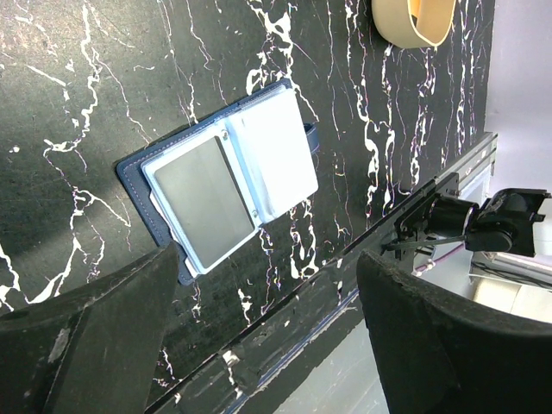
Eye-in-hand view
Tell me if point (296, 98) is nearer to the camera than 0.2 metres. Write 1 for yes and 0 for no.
0
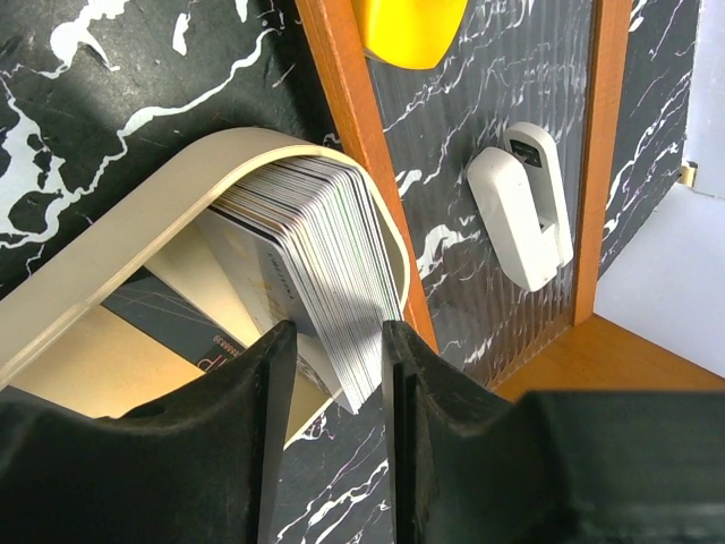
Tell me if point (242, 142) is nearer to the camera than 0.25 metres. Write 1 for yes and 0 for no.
1
